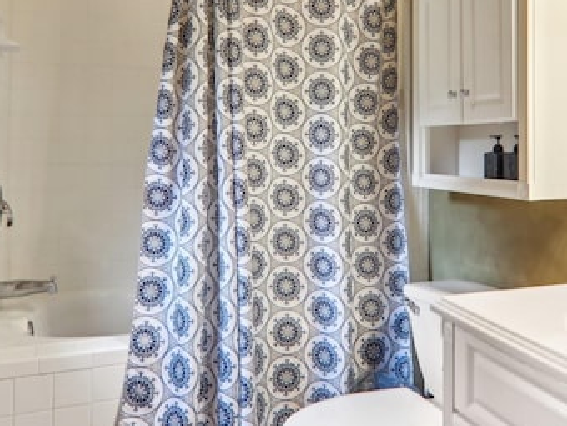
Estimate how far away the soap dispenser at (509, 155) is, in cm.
166.1
